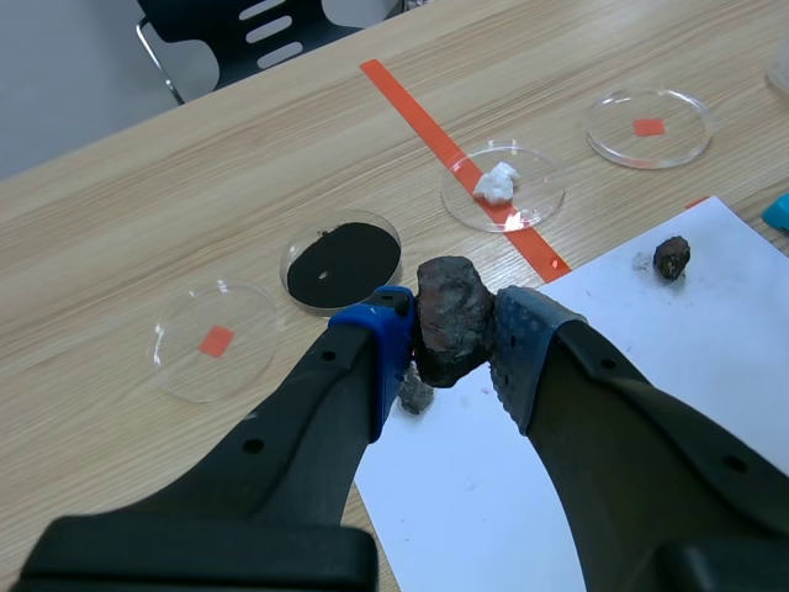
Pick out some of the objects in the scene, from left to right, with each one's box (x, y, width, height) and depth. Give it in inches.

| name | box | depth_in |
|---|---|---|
| clear petri dish | [153, 280, 124, 123] | 12.9 |
| black powder | [287, 222, 114, 86] | 13.4 |
| blue plastic object | [328, 286, 87, 156] | 4.5 |
| white paper sheet | [356, 199, 433, 393] | 9.8 |
| clear petri dish | [440, 139, 126, 94] | 13.9 |
| clear petri dish | [586, 89, 127, 80] | 14.7 |

